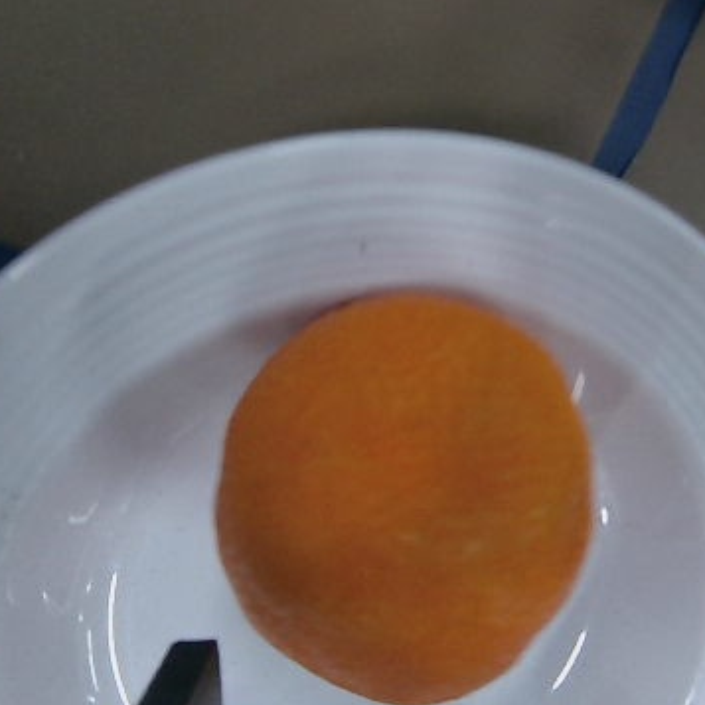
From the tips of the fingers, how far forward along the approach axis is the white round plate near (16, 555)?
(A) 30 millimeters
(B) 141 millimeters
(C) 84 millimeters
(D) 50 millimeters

A

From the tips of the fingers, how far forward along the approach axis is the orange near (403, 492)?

15 millimeters

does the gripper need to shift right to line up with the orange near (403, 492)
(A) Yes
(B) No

B

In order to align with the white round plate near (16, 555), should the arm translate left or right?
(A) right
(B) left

B

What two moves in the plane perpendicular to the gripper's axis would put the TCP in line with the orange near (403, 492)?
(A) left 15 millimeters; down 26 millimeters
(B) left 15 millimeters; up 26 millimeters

B

